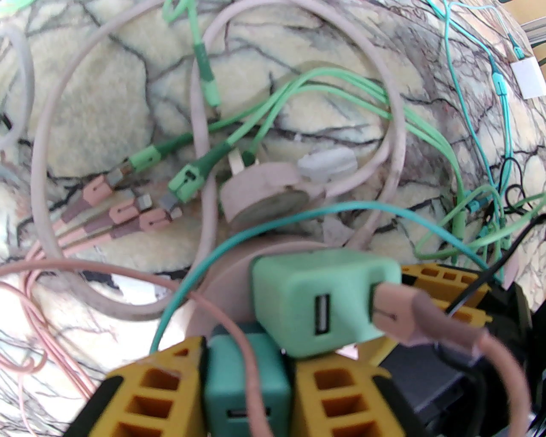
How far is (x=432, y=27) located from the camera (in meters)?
0.162

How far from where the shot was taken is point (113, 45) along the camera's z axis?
0.406ft

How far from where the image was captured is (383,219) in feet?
0.517

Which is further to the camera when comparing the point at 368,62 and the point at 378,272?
the point at 368,62

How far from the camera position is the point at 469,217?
0.573ft

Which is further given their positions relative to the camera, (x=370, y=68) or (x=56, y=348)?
(x=370, y=68)

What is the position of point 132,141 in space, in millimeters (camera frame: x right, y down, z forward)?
(-57, -34, 130)

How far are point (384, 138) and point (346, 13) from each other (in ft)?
0.298

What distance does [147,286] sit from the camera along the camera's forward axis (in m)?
0.135

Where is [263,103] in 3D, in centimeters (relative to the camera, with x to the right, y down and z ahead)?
(0.8, -5.4, 13.9)

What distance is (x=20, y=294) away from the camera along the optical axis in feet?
0.389

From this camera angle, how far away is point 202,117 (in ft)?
0.433

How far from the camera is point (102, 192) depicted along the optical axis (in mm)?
123

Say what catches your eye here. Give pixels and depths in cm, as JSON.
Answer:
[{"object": "light green plug", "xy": [319, 299], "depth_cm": 7.4}, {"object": "round pink socket", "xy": [226, 286], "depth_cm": 10.9}, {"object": "dark teal plug", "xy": [239, 376], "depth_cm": 6.7}]

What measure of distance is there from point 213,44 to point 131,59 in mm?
45

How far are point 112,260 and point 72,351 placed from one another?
0.069 meters

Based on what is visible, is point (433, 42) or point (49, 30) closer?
point (49, 30)

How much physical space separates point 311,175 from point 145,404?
0.128 meters
